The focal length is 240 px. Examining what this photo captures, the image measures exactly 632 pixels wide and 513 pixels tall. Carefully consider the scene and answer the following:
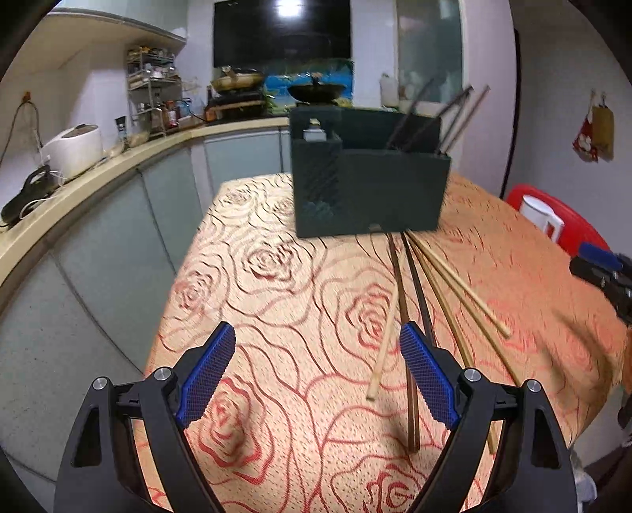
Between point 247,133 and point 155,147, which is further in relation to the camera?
point 247,133

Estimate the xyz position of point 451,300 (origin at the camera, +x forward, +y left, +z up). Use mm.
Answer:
(222, -141, -40)

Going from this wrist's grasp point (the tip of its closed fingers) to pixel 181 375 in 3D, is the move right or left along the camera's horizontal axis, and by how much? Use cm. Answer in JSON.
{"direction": "left", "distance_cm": 4.8}

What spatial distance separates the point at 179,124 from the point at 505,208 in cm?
155.0

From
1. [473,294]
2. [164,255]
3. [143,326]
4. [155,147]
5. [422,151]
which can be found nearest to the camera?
[473,294]

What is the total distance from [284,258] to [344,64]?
1609 mm

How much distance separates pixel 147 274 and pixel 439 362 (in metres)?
0.836

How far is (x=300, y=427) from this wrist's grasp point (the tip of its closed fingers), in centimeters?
7.6

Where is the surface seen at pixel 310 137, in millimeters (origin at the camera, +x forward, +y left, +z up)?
(242, 5, 136)

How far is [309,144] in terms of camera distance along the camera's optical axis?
9.59 inches

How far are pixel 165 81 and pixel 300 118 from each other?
4.704 feet

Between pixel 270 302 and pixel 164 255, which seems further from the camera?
pixel 164 255

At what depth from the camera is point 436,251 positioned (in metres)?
0.291

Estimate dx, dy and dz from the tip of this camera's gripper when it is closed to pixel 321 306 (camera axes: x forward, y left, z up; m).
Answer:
(0.095, -0.006, -0.006)

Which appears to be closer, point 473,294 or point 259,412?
point 259,412

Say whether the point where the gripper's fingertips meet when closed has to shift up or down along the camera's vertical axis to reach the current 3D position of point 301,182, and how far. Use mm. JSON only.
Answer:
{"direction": "up", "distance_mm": 126}

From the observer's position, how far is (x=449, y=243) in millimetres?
306

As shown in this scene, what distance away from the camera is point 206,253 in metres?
0.297

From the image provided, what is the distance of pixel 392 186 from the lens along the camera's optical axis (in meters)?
0.283

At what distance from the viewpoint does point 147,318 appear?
63.3cm

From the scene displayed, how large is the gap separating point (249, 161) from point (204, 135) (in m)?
0.268

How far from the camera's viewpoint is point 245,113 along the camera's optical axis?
1075mm

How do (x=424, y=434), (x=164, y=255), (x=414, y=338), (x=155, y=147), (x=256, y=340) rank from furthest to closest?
(x=164, y=255)
(x=155, y=147)
(x=256, y=340)
(x=424, y=434)
(x=414, y=338)

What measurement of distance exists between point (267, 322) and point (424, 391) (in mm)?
154

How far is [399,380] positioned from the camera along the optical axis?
0.524 ft

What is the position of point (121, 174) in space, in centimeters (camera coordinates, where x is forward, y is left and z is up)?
(49.3, 55.1, 24.9)

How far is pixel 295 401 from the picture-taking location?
0.150m
